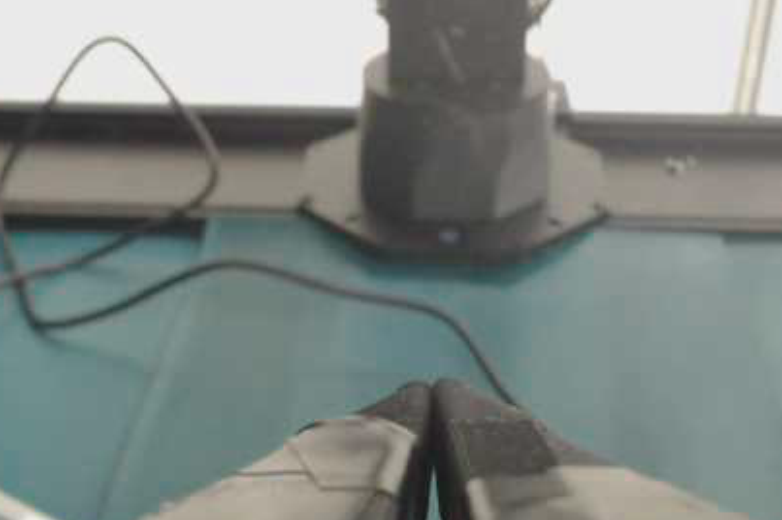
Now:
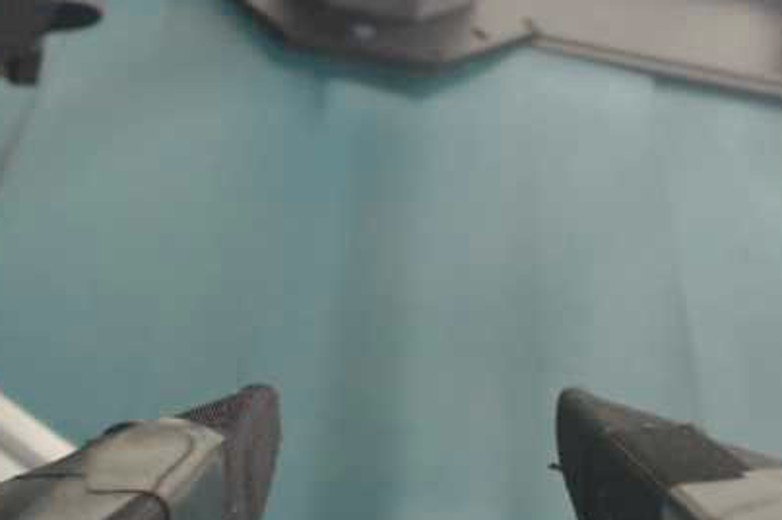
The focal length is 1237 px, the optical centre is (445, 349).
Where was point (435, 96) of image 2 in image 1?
[522, 279]
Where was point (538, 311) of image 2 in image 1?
[643, 444]
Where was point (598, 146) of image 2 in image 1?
[680, 299]
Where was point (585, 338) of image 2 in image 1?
[691, 461]
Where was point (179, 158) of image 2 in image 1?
[298, 362]
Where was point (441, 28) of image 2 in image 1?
[518, 222]
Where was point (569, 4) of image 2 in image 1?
[635, 188]
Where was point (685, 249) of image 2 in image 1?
[777, 373]
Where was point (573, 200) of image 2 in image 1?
[663, 347]
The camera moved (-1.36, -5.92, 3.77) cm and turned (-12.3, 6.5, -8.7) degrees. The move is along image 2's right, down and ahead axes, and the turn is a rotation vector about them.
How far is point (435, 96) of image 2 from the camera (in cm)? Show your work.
Same point in image 1: (522, 279)
Lens distortion: small
Corrected for the turn = (522, 279) rotated by (12.3, -6.5, 8.7) degrees = (412, 8)
Disparity in y = 8 - 96 = -88 px
Pixels from centre = 8 - 349 = -341 px
Depth = (focal length × move down - pixels from centre × move ahead) / disparity = (1237 × (-5.92) - (-341) × 3.77) / (-88) = (-7323.04 - (-1285.57)) / (-88) = -6037.47 / (-88) = 68.6 cm
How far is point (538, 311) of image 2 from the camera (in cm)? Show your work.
Same point in image 1: (643, 444)
Lens distortion: small
Corrected for the turn = (643, 444) rotated by (12.3, -6.5, 8.7) degrees = (505, 197)
Disparity in y = 197 - 311 = -114 px
Pixels from centre = 197 - 349 = -152 px
Depth = (focal length × move down - pixels from centre × move ahead) / disparity = (1237 × (-5.92) - (-152) × 3.77) / (-114) = (-7323.04 - (-573.04)) / (-114) = -6750 / (-114) = 59.2 cm
